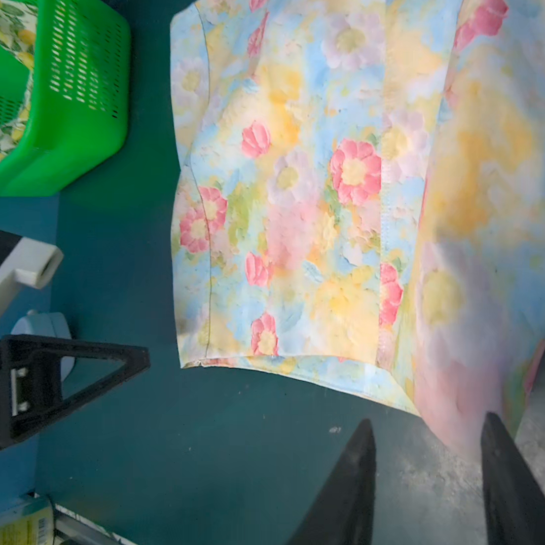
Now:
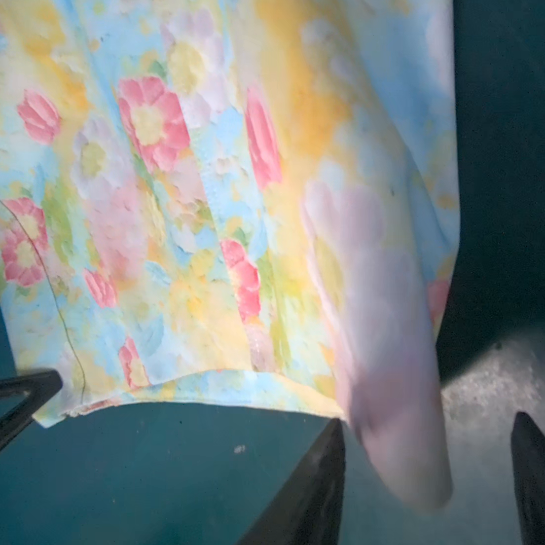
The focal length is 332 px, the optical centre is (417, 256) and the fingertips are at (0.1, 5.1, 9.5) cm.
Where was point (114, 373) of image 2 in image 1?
[241, 338]
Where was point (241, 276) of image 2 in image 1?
[388, 292]
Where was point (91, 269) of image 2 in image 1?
[256, 254]
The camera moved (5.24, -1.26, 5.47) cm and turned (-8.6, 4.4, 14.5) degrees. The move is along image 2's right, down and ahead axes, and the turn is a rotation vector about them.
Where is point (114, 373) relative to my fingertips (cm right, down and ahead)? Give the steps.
Same point in image 1: (241, 338)
Lens distortion: small
Without the rotation = (241, 338) rotated by (8.6, -4.4, -14.5) degrees = (235, 334)
Parallax in x = 235 - 114 = 121 px
Pixels from centre = 235 - 417 = -182 px
Depth = (focal length × move right - pixels from centre × move ahead) / parallax = (332 × 5.24 - (-182) × 5.47) / 121 = (1739.68 - (-995.54)) / 121 = 2735.22 / 121 = 22.6 cm
Right of the camera ≈ -20.7 cm
Down from the camera ≈ 7.5 cm
Offset = (right, down, depth) - fingertips = (-20.7, 7.5, 22.6) - (0.1, 5.1, 9.5) = (-20.8, 2.4, 13.1) cm
Between the fingers? no
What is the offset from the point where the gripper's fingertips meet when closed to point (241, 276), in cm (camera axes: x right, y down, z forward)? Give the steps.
Same point in image 1: (388, 292)
Lens distortion: small
Without the rotation = (388, 292) rotated by (8.6, -4.4, -14.5) degrees = (366, 252)
Parallax in x = 366 - 241 = 125 px
Pixels from centre = 366 - 417 = -51 px
Depth = (focal length × move right - pixels from centre × move ahead) / parallax = (332 × 5.24 - (-51) × 5.47) / 125 = (1739.68 - (-278.97)) / 125 = 2018.65 / 125 = 16.1 cm
Right of the camera = (x - centre x) × depth / focal length = (241 - 417) × 16.1 / 332 = -8.5 cm
Down from the camera = (y - centre y) × depth / focal length = (276 - 256) × 16.1 / 332 = 1.0 cm
Offset = (right, down, depth) - fingertips = (-8.5, 1.0, 16.1) - (0.1, 5.1, 9.5) = (-8.6, -4.1, 6.6) cm
Between the fingers? no
